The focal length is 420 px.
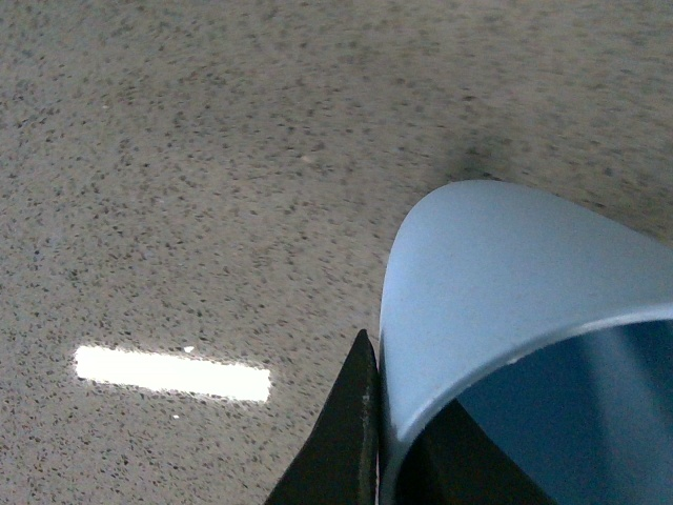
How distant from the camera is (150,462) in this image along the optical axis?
0.715 ft

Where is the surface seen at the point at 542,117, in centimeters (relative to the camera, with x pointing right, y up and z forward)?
(8.5, 5.8, 17.1)

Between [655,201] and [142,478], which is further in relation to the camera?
[142,478]

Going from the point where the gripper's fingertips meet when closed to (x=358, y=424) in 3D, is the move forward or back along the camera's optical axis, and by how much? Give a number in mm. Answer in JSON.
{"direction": "back", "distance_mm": 33}

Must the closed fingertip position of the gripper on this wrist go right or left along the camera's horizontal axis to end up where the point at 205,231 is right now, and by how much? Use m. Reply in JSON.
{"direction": "left", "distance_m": 0.069}

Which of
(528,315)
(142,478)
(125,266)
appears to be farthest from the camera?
(142,478)

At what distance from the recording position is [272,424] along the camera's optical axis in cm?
20.8

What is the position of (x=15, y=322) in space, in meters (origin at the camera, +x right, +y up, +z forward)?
(-0.162, -0.032, 0.210)

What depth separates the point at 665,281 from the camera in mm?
61

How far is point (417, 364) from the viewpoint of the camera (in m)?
0.07

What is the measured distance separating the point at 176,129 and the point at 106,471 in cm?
18.1

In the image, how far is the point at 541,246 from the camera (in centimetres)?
8.0

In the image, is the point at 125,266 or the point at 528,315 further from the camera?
the point at 125,266

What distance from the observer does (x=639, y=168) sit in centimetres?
17.1

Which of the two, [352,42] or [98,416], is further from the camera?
[98,416]

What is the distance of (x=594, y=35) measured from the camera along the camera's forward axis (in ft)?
0.54

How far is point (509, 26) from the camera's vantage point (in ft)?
0.55

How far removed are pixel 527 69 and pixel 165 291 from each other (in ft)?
0.61

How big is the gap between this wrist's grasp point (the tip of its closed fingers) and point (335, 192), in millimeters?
97

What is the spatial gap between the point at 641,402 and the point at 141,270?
0.647ft

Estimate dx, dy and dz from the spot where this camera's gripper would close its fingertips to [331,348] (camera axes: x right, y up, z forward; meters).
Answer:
(-0.011, -0.021, 0.095)

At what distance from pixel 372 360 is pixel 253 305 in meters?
0.12

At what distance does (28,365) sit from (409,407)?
0.23m

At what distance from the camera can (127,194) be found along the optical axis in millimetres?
193

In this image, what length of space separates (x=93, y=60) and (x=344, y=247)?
0.14 meters

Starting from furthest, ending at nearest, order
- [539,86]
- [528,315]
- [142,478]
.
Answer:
[142,478]
[539,86]
[528,315]

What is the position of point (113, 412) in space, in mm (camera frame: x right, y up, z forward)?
(-115, -79, 214)
